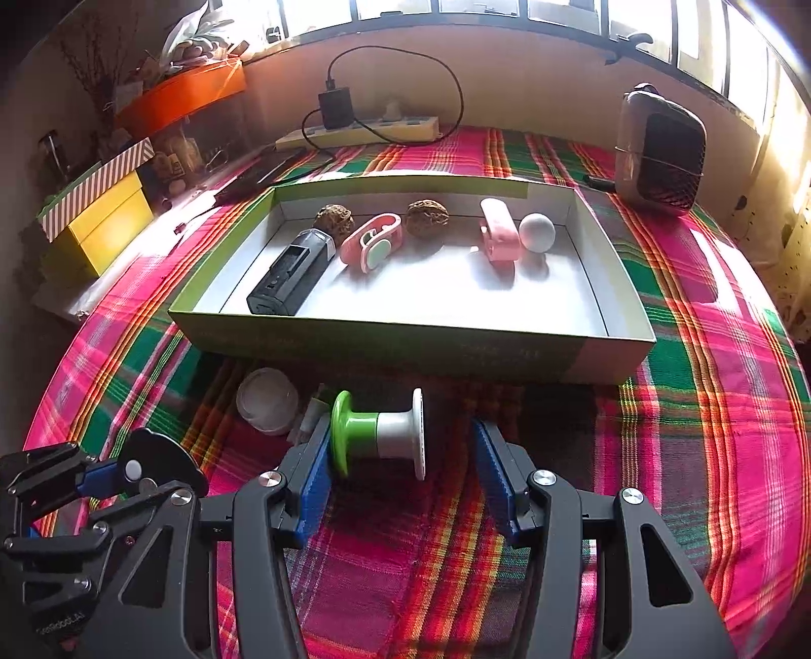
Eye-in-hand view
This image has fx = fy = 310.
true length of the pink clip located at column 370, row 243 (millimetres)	46
